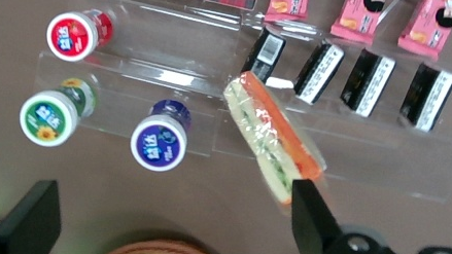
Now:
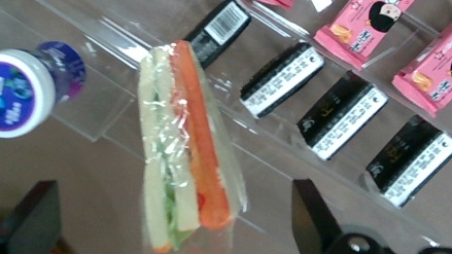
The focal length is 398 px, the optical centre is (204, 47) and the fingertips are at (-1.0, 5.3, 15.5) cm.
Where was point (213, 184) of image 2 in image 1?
[302, 155]
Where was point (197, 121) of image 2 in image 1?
[277, 120]
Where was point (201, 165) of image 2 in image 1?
[290, 146]
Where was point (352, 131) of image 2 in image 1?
[379, 91]
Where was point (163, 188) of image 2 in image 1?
[273, 167]
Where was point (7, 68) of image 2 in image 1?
[156, 128]
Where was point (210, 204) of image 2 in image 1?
[305, 167]
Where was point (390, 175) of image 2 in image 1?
[416, 111]
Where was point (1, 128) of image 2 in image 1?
[164, 164]
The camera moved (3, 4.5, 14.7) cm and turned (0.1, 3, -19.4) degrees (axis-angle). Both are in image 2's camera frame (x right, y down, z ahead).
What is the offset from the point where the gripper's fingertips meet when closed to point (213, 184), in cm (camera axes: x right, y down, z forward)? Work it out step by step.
In image 1: (302, 155)
Lens distortion: small
With the camera's turn undone = (302, 155) rotated by (-0.1, -3, 19.4) degrees = (240, 178)
Disparity in x = 240 - 213 = 27 px
Pixels from centre = 240 - 204 = 36 px
Depth = (focal length · move right - pixels from centre · move ahead) / disparity = (398 · 3 - 36 · 14.7) / 27 = (1194 - 529.2) / 27 = 664.8 / 27 = 24.6 cm
Right of the camera = (x - centre x) · depth / focal length = (213 - 204) · 24.6 / 398 = 0.6 cm
Down from the camera = (y - centre y) · depth / focal length = (184 - 47) · 24.6 / 398 = 8.5 cm
From the fingertips = (right, down, depth) - fingertips = (0.6, 8.5, 24.6) - (-1.0, 5.3, 15.5) = (1.6, 3.2, 9.1) cm
Would the fingertips close on that exact spot? no
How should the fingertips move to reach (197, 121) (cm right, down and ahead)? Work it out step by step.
In image 1: (277, 120)
Lens distortion: small
With the camera's turn undone = (277, 120) rotated by (-0.1, -3, 19.4) degrees = (228, 137)
Disparity in x = 228 - 197 = 31 px
Pixels from centre = 228 - 204 = 24 px
Depth = (focal length · move right - pixels from centre · move ahead) / disparity = (398 · 3 - 24 · 14.7) / 31 = (1194 - 352.8) / 31 = 841.2 / 31 = 27.1 cm
Right of the camera = (x - centre x) · depth / focal length = (197 - 204) · 27.1 / 398 = -0.5 cm
Down from the camera = (y - centre y) · depth / focal length = (121 - 47) · 27.1 / 398 = 5.0 cm
From the fingertips = (right, down, depth) - fingertips = (-0.5, 5.0, 27.1) - (-1.0, 5.3, 15.5) = (0.5, -0.3, 11.6) cm
Would the fingertips close on that exact spot? no
